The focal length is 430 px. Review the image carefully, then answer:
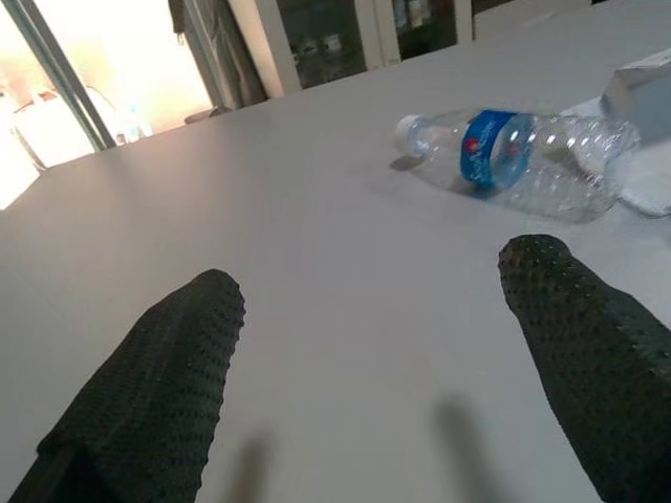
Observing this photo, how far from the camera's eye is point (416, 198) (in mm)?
297

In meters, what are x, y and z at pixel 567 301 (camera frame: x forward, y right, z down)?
(0.075, 0.041, 0.009)

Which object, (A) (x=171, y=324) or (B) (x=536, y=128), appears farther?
(B) (x=536, y=128)

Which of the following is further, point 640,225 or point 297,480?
point 640,225

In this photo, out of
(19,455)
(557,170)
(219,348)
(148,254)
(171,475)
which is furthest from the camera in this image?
(148,254)

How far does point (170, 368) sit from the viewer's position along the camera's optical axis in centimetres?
6.4

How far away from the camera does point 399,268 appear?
238 mm

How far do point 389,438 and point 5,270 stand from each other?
375mm

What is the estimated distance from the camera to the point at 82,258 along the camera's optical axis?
34.8 cm

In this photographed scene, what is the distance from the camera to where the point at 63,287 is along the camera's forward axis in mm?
315

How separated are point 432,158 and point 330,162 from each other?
108 millimetres

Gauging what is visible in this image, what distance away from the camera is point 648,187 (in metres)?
0.237

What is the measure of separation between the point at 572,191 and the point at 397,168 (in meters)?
0.135

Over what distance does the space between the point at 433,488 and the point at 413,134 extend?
0.236 m

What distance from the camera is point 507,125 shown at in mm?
254

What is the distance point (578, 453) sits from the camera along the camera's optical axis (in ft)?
0.241

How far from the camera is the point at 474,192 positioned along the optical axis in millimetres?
287

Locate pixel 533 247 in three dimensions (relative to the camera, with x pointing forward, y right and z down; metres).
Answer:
(0.085, 0.039, -0.001)

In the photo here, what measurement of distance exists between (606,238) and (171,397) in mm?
228

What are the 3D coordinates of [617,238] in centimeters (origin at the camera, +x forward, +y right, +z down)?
(21.8, 14.3, -0.7)

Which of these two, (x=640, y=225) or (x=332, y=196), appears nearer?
(x=640, y=225)

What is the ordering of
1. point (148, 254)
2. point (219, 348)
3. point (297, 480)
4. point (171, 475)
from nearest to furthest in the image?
1. point (171, 475)
2. point (219, 348)
3. point (297, 480)
4. point (148, 254)
